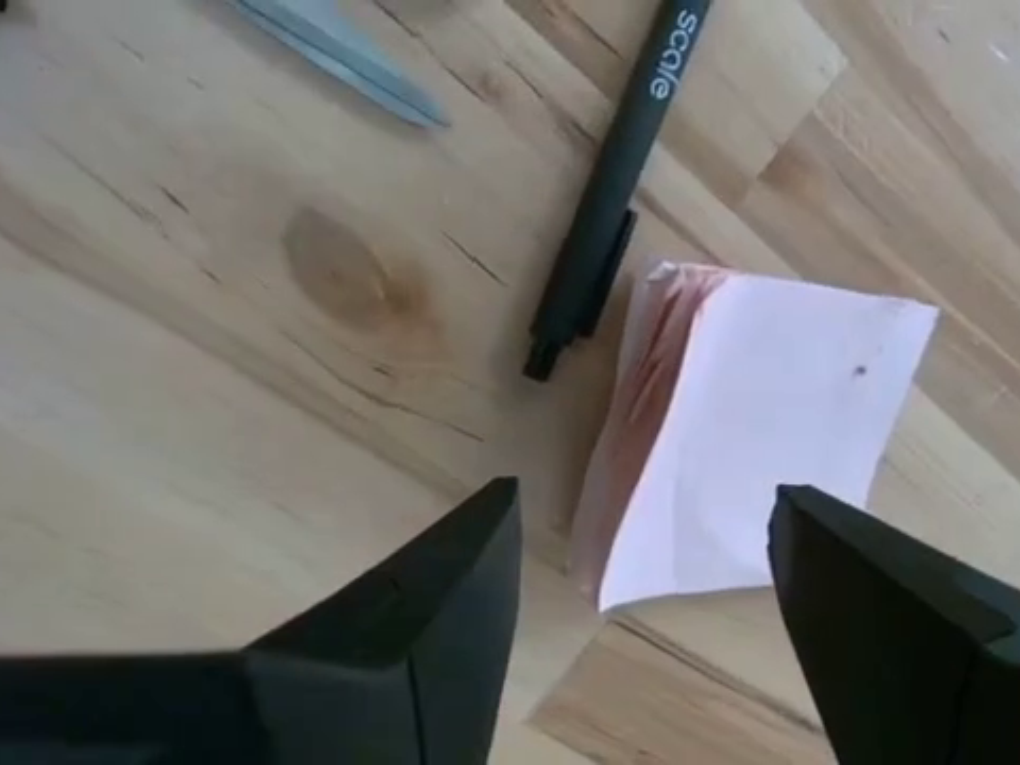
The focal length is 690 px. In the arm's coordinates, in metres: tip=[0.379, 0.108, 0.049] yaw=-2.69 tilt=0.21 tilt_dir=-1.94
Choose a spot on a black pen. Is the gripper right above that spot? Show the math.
Black pen: pixel (602, 224)
Where the gripper would land: (606, 429)
Error right in the picture: about 0.000 m
Error up in the picture: about 0.043 m
Picture right, in the arm's axes = (cos(yaw), sin(yaw)) = (cos(-2.69), sin(-2.69)) = (-0.900, -0.436)
Picture up, in the arm's axes = (-sin(yaw), cos(yaw)) = (0.436, -0.900)
Move = error right * picture right + error up * picture up = 0.000 * (-0.900, -0.436) + 0.043 * (0.436, -0.900) = (0.019, -0.039) m
Target = tip + move = (0.379, 0.108) + (0.019, -0.039) = (0.398, 0.069) m
Length of the move = sqrt(0.019^2 + (-0.039)^2) = 0.043 m
Lined up (within 0.02 m)? 0.043 >= 0.02, so no
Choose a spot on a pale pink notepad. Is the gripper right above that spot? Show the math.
Pale pink notepad: pixel (768, 362)
Where the gripper would land: (606, 429)
Error right in the picture: about 0.034 m
Error up in the picture: about 0.015 m
Picture right, in the arm's axes = (cos(yaw), sin(yaw)) = (cos(-2.69), sin(-2.69)) = (-0.900, -0.436)
Picture up, in the arm's axes = (-sin(yaw), cos(yaw)) = (0.436, -0.900)
Move = error right * picture right + error up * picture up = 0.034 * (-0.900, -0.436) + 0.015 * (0.436, -0.900) = (-0.024, -0.028) m
Target = tip + move = (0.379, 0.108) + (-0.024, -0.028) = (0.355, 0.080) m
Length of the move = sqrt((-0.024)^2 + (-0.028)^2) = 0.037 m
Lined up (within 0.02 m)? 0.037 >= 0.02, so no
